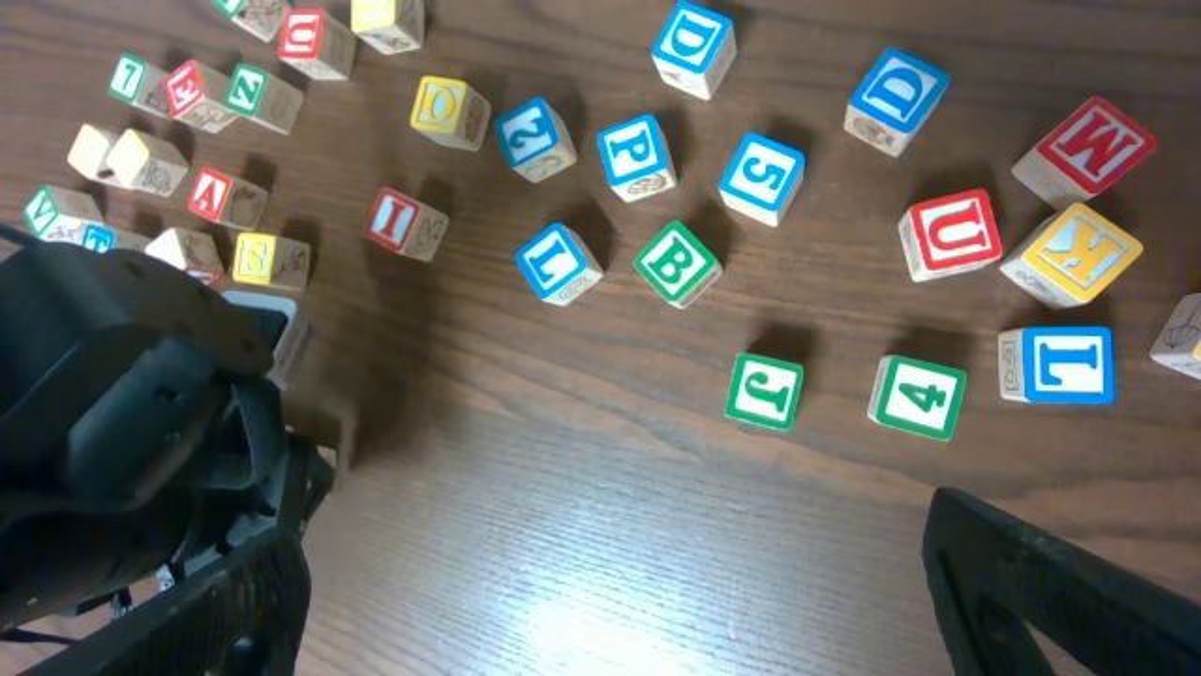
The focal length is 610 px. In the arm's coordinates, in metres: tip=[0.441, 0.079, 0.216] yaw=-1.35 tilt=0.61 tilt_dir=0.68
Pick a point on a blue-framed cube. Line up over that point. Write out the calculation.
Blue-framed cube: at (1055, 363)
Spot straight below the gripper: (726, 451)
Error right in the picture ~ 0.133 m
Error up in the picture ~ 0.041 m
Picture right, in the arm's axes = (cos(yaw), sin(yaw)) = (cos(-1.35), sin(-1.35)) = (0.219, -0.976)
Picture up, in the arm's axes = (-sin(yaw), cos(yaw)) = (0.976, 0.219)
Move = error right * picture right + error up * picture up = 0.133 * (0.219, -0.976) + 0.041 * (0.976, 0.219) = (0.069, -0.121) m
Target = tip + move = (0.441, 0.079) + (0.069, -0.121) = (0.510, -0.042) m
Distance to move = sqrt(0.069**2 + (-0.121)**2) = 0.139 m
Lined up before moving (within 0.02 m)? 0.139 >= 0.02, so no
